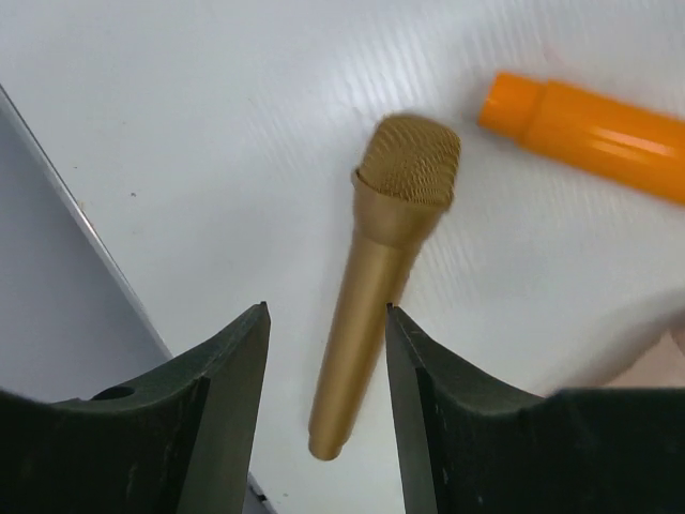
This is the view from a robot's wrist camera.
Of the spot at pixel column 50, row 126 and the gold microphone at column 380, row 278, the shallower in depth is the gold microphone at column 380, row 278.
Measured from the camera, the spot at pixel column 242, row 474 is 11.0 centimeters away.
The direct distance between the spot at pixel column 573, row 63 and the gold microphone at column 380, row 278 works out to 13.0 centimeters.
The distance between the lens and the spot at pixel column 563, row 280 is 22.4 centimeters.
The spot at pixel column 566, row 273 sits 22.2 centimeters from the camera.
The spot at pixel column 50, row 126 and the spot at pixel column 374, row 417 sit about 29.1 centimeters from each other.
